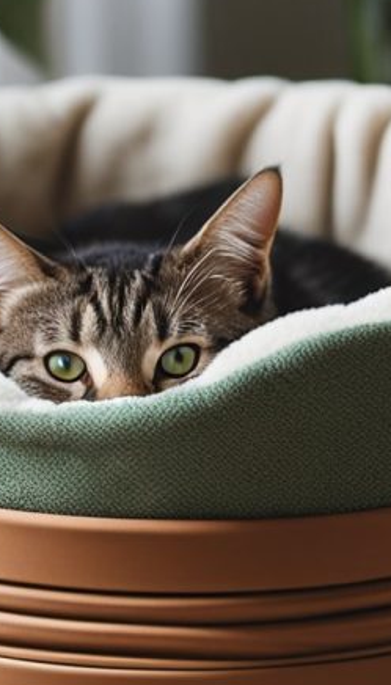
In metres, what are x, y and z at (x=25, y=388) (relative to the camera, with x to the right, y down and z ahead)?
(-0.12, 0.03, 1.31)

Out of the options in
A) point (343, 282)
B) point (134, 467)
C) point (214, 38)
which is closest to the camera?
point (134, 467)

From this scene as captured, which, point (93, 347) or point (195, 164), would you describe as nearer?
point (93, 347)

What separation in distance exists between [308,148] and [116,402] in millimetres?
518

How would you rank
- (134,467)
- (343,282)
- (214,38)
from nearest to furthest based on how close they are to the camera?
(134,467) → (343,282) → (214,38)

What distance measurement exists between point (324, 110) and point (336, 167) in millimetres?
49

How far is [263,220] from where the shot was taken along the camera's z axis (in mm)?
1264

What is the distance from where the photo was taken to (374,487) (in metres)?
1.14

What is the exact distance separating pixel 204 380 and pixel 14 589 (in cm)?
18

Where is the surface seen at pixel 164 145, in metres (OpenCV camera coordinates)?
(-0.03, -0.17, 1.64)

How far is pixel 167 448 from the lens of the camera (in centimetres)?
111

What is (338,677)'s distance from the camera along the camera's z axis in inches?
45.5

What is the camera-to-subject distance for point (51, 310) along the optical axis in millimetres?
1306

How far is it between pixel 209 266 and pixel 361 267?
0.21m

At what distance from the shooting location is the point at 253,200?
1.25 meters

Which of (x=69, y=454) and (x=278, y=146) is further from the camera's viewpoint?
(x=278, y=146)

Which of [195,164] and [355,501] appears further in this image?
[195,164]

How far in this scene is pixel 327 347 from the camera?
1.11 m

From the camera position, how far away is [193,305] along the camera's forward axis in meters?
1.30

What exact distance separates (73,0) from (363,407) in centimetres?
144

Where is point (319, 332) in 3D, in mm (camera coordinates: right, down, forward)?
(74, -6, 1119)

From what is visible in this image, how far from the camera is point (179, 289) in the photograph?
1.29 meters
